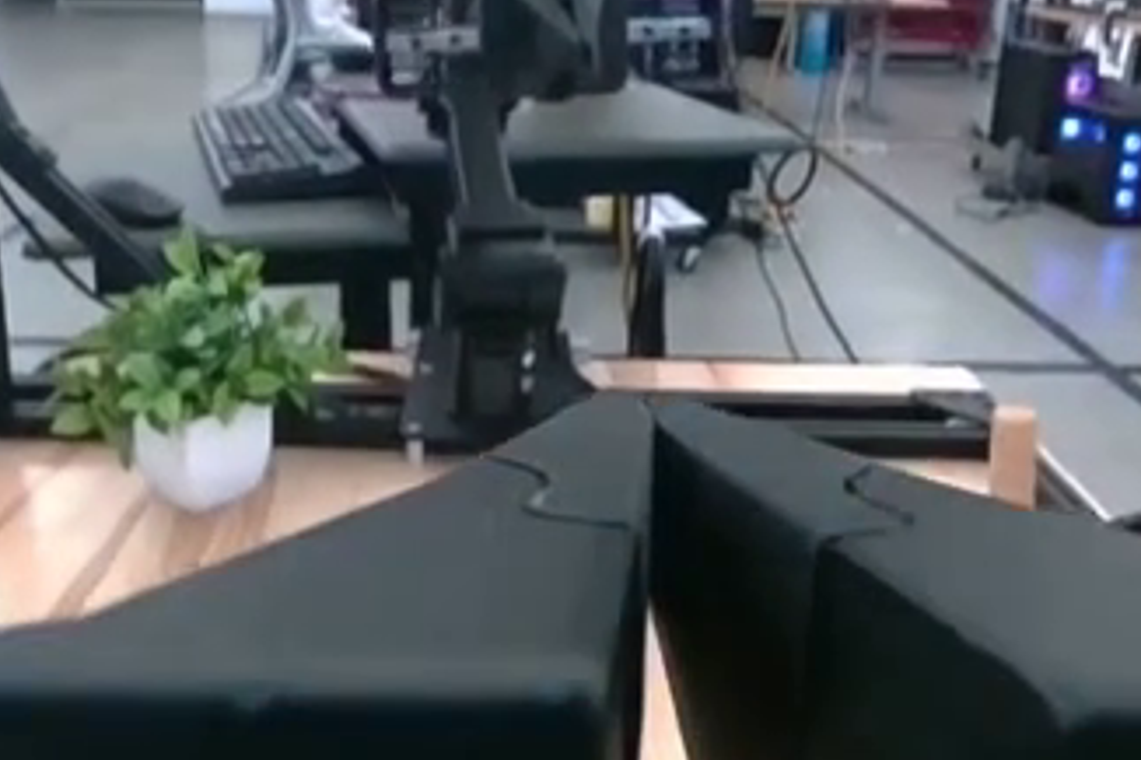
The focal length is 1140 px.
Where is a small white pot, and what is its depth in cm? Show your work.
Location: (204, 457)
Endpoints: (136, 472), (271, 451)
Size in the image = sqrt((271 - 136)**2 + (472 - 451)**2) = 137 px
Actual size ~ 8.3 cm
Depth = focal length * actual size / size in the image = 1140 * 8.3 / 137 = 69.1 cm
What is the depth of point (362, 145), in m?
1.258
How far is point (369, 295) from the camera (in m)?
1.171
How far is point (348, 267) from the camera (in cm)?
114.0
